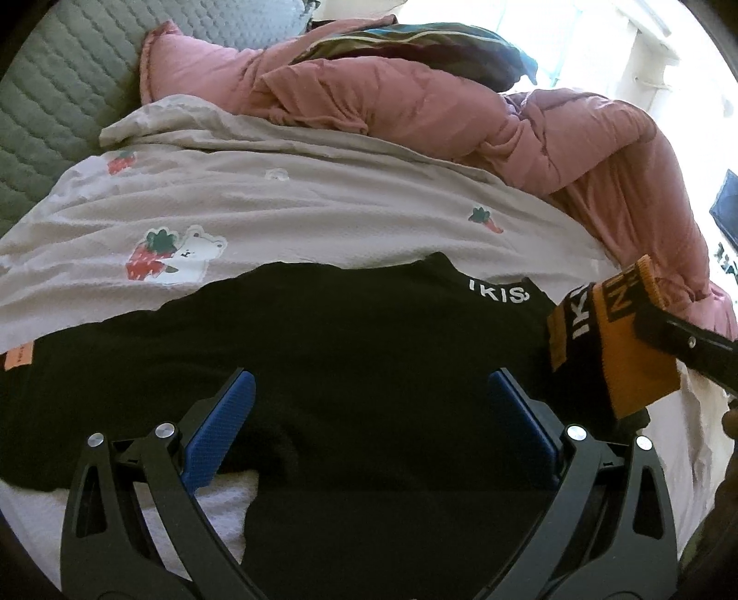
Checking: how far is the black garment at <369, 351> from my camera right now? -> 7.9 in.
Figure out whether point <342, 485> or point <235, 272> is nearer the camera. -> Point <342, 485>.
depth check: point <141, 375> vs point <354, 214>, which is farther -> Point <354, 214>.
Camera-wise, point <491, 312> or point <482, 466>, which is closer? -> Point <482, 466>.
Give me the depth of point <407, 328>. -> 8.8 in.
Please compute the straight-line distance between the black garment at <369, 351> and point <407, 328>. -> 1.6 in.
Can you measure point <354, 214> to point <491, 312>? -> 7.1 in.
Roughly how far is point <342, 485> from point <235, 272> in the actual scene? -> 7.2 in.
